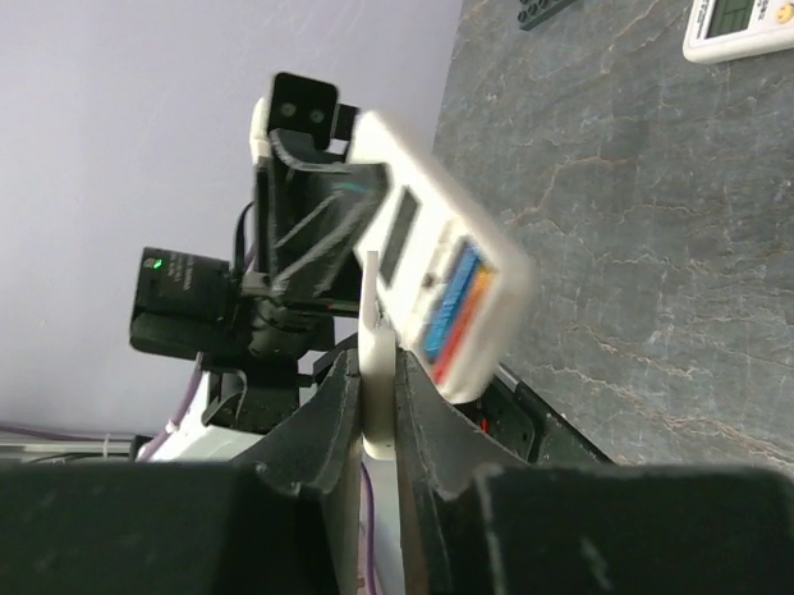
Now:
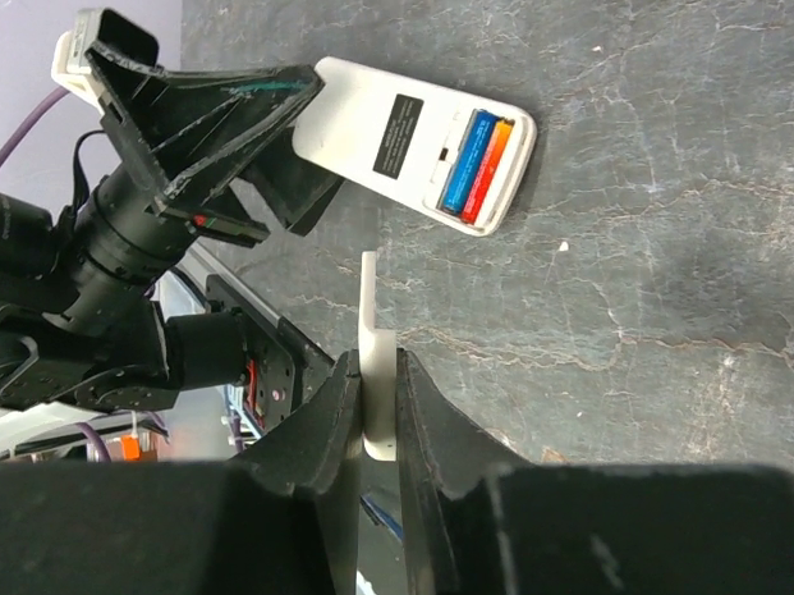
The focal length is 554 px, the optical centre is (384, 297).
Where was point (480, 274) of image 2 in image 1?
[791, 375]
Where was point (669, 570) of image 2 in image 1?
on the gripper
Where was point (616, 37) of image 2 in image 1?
out of view
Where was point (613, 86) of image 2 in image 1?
out of view
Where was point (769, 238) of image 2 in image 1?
out of view
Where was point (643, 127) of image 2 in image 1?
out of view
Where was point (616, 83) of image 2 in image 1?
out of view
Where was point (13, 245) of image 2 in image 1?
moved
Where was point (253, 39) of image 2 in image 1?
[523, 124]
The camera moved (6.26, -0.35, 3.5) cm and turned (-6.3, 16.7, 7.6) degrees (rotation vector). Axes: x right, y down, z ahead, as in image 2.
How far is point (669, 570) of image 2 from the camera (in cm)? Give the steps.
Same point in image 1: it moves with the camera, so can't triangulate
Depth ≈ 3.0 cm
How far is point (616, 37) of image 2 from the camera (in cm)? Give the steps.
Same point in image 1: out of view, so can't triangulate
Depth ≈ 19.5 cm
